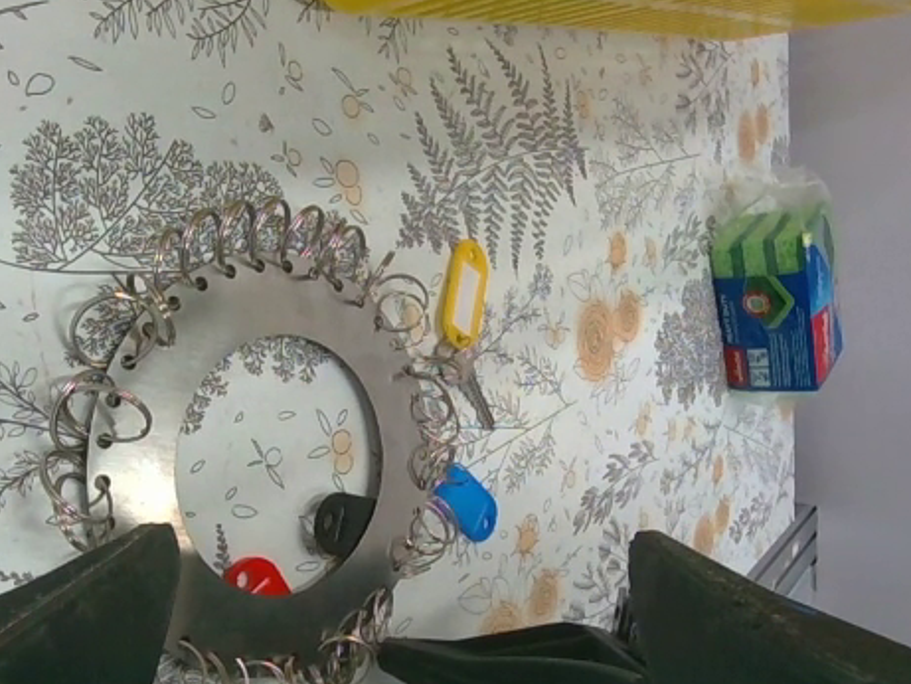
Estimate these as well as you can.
Operator: Should a centred tool travel away from or towards the left side of the frame to grab the red tag at pixel [253, 574]?
Robot: towards
Operator: Suppose the blue tag at pixel [473, 505] gets packed so it sits right over the red tag at pixel [253, 574]. In the photo, does the blue tag at pixel [473, 505] move right or left?
Robot: left
Operator: If the gripper ignored the item closer to the image's bottom edge, which of the red tag at pixel [253, 574] or the yellow tag at pixel [469, 265] would it pick?
Robot: the yellow tag
Operator: After rotating the image 180 degrees, would the yellow tag at pixel [469, 265] be shown lower than the blue tag at pixel [473, 505]?
Robot: yes
